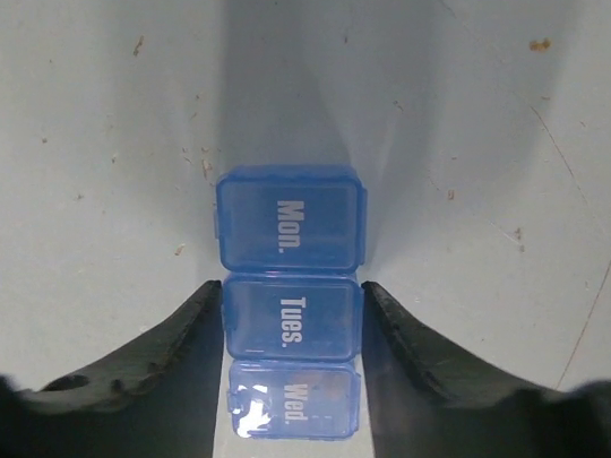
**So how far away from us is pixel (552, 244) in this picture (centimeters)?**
15.2

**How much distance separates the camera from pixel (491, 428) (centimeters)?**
5.0

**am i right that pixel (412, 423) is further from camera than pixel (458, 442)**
yes

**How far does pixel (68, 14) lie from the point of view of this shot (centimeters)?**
13.7

